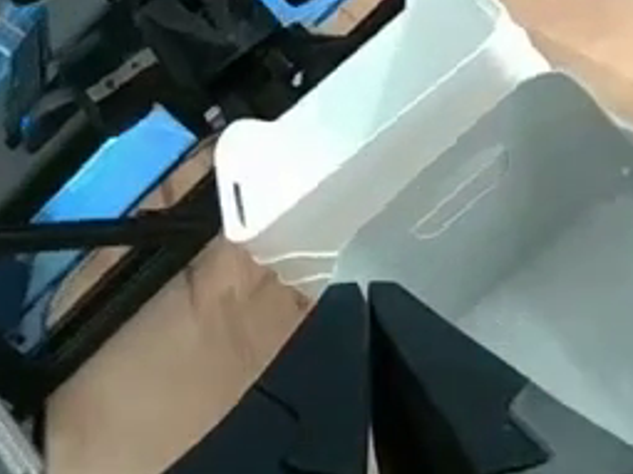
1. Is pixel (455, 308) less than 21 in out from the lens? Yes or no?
Yes.
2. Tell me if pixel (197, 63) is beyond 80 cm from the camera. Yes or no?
No.
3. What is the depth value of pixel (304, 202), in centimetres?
41.0 cm.
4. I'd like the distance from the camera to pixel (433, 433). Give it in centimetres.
7.3 cm.
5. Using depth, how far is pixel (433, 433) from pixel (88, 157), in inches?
42.0 in.
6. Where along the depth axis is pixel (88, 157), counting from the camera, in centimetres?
108.2 cm.
